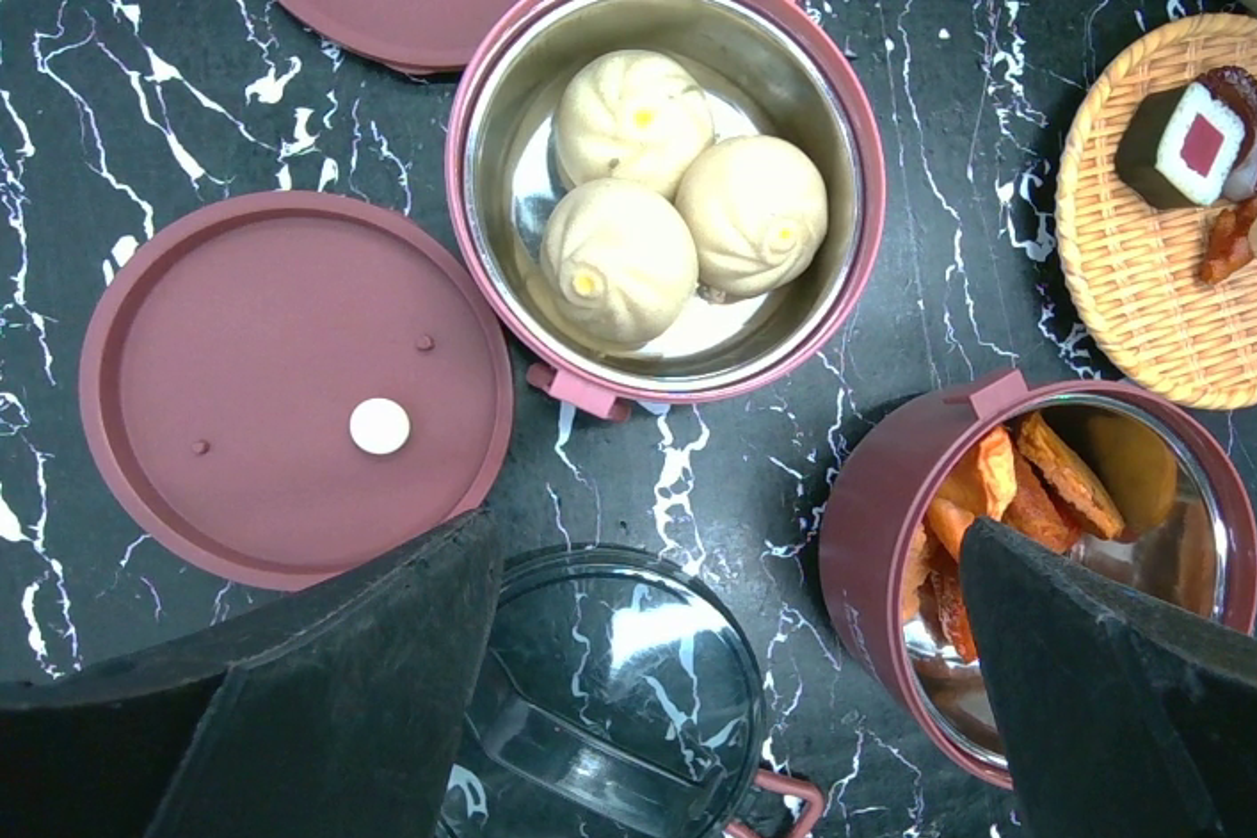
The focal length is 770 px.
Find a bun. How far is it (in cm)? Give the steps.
Location: (614, 258)
Edges: (581, 187), (659, 335)
Size in pixels = √((659 − 581)² + (335 − 187)²) = 167 px
Actual size ≈ 5.6 cm
Depth = focal length × actual size ÷ size in pixels = 770 × 5.6 ÷ 167 = 25.8 cm
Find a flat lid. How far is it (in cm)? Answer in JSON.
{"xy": [267, 356], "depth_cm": 28.2}
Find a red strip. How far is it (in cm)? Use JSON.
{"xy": [1227, 249], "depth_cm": 35.1}
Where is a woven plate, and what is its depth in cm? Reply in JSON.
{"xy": [1156, 303], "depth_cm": 35.7}
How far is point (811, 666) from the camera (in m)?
0.343
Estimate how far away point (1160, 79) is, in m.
0.341
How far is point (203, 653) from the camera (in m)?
0.079
